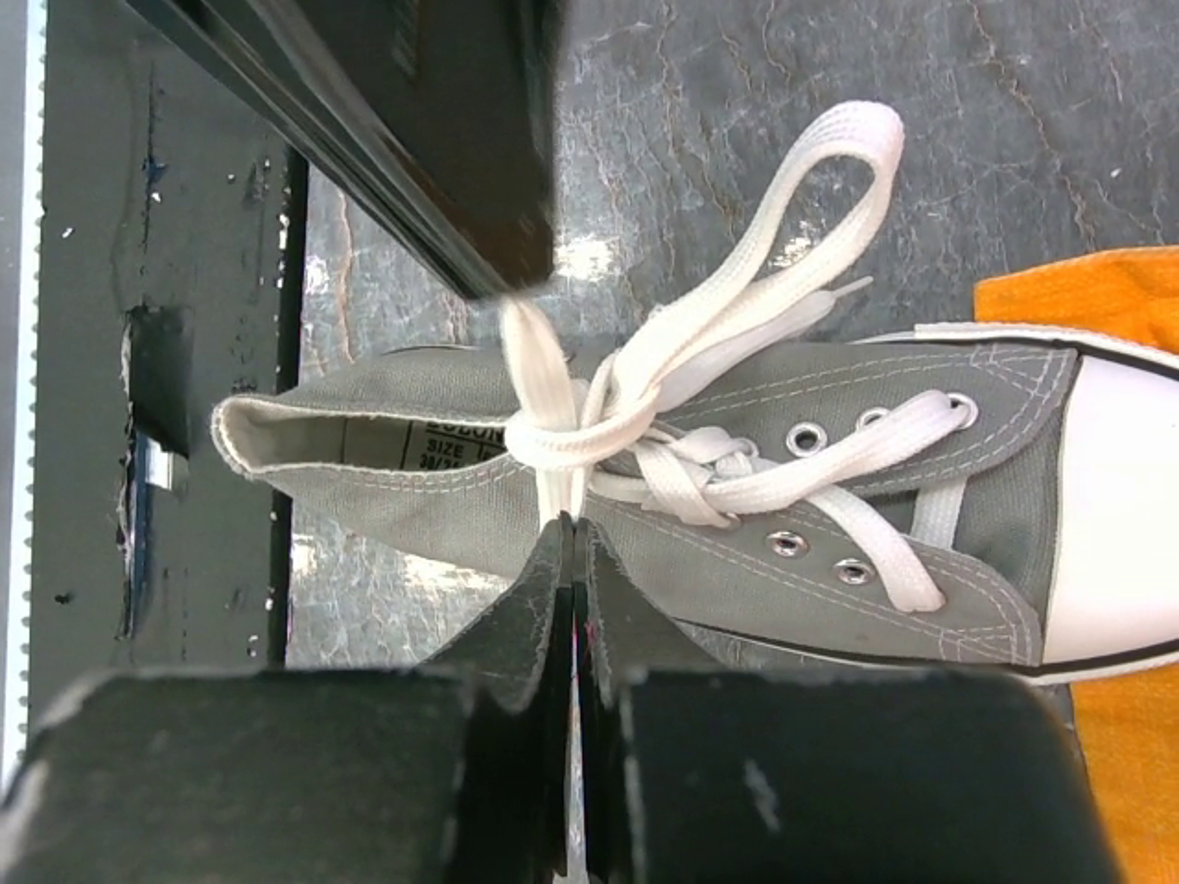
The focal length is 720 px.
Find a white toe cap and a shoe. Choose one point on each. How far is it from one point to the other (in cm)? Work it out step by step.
White toe cap: at (1115, 581), depth: about 15.3 cm
Shoe: at (934, 492), depth: about 16.2 cm
Gap across the image: about 3.9 cm
Depth gap = 16.2 - 15.3 = 0.9 cm
Straight-line distance = sqrt(gap across the image^2 + depth gap^2) = sqrt(3.9^2 + 0.9^2) = 4.0 cm
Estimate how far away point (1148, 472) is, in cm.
15.0
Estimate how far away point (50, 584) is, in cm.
28.6
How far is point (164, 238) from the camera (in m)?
0.274
